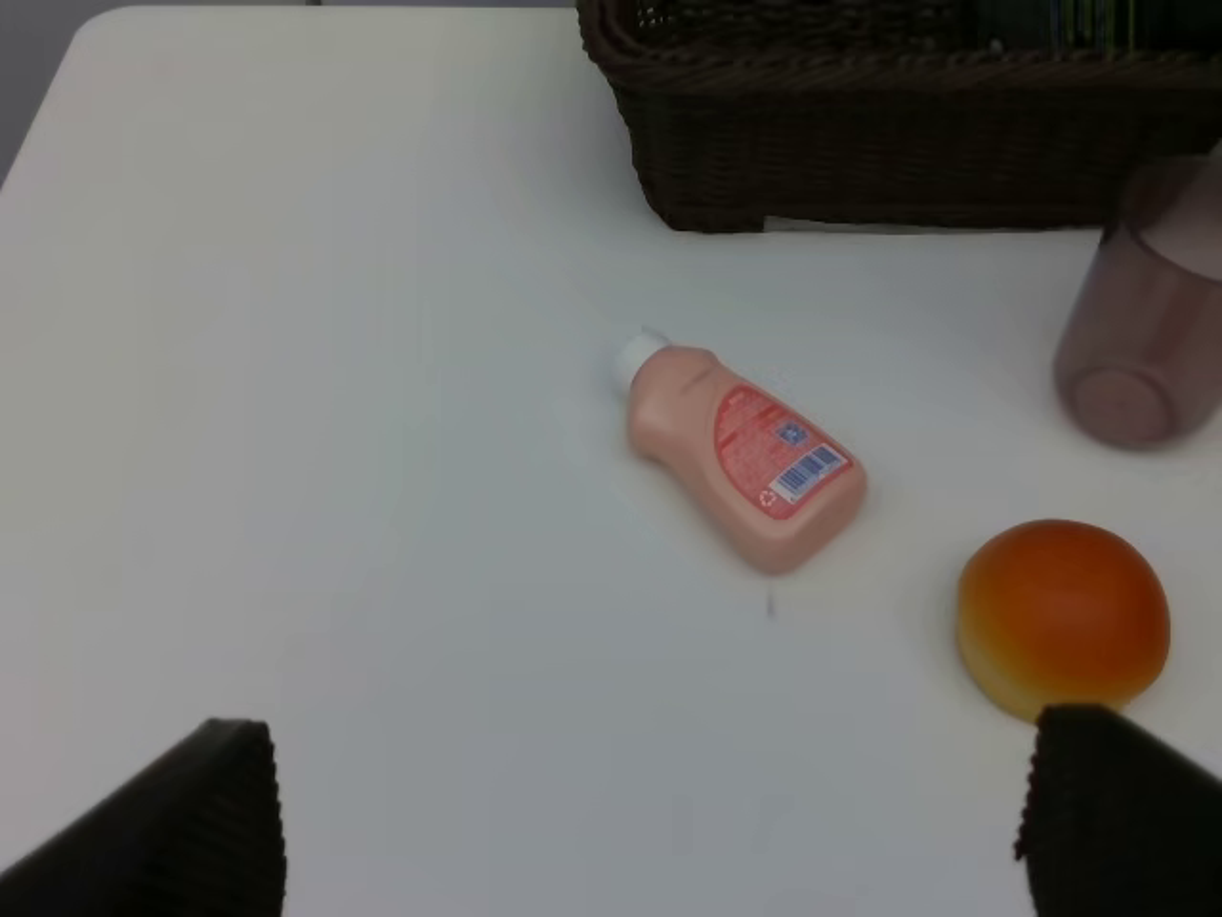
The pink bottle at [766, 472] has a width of 2 in.
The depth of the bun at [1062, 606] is 14 in.
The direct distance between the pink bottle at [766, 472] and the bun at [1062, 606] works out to 4 in.
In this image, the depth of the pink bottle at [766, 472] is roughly 16 in.
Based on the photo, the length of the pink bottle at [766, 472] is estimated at 4 in.
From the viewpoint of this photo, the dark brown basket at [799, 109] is 18 in away.
